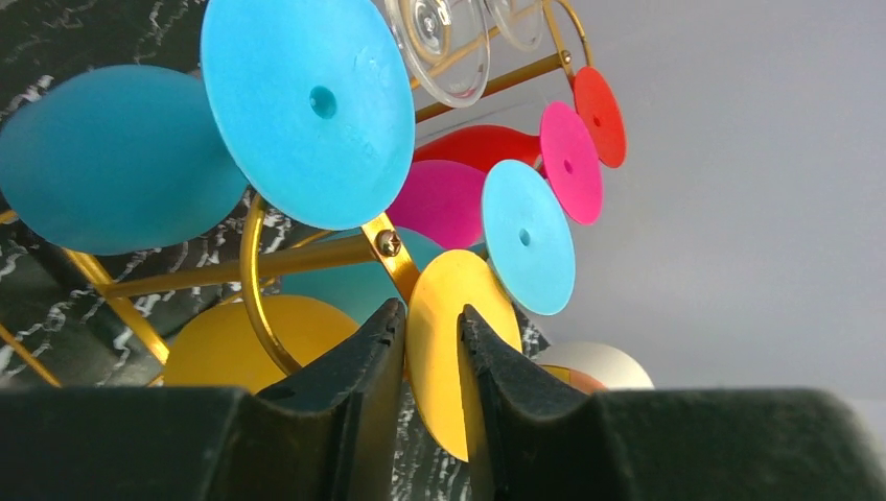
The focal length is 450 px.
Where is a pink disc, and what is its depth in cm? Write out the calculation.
Position in the image: (570, 159)
Endpoints: (555, 101), (586, 224)
Size in pixels = √((586 − 555)² + (224 − 101)²) = 127 px
True size ≈ 7.4 cm
Distance = focal length × true size / size in pixels = 450 × 7.4 / 127 = 26.2 cm
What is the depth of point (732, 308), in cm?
73.8
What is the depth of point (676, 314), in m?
0.794
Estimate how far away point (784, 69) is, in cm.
43.2
